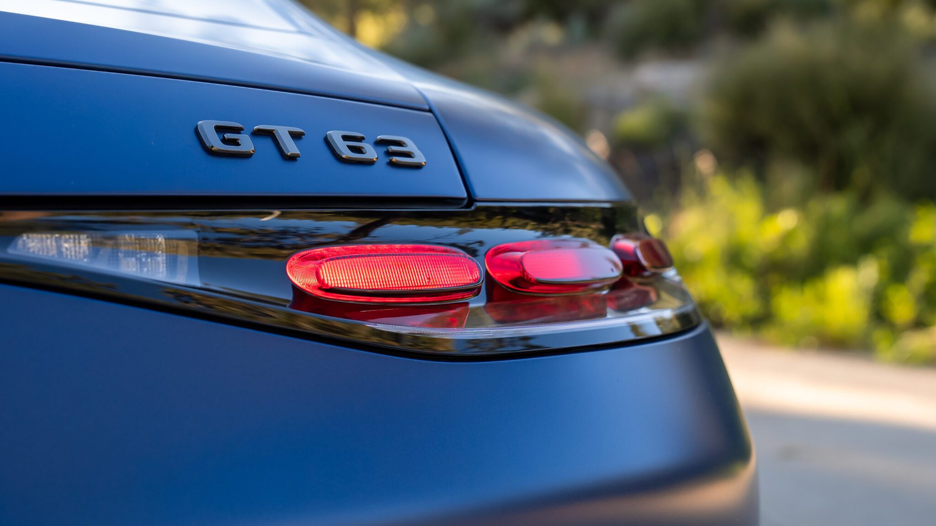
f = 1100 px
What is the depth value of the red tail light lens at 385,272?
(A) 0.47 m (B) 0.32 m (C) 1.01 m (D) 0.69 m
(D) 0.69 m
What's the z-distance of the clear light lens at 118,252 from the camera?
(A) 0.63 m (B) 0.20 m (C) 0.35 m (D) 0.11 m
(A) 0.63 m
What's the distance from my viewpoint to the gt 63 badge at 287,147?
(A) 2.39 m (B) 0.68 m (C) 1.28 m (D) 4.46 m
(B) 0.68 m
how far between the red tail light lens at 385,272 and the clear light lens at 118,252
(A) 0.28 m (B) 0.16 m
(B) 0.16 m
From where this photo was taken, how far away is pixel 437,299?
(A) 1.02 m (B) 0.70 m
(B) 0.70 m
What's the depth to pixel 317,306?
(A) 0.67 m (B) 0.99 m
(A) 0.67 m
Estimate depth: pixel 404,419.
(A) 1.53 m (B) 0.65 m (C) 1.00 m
(B) 0.65 m
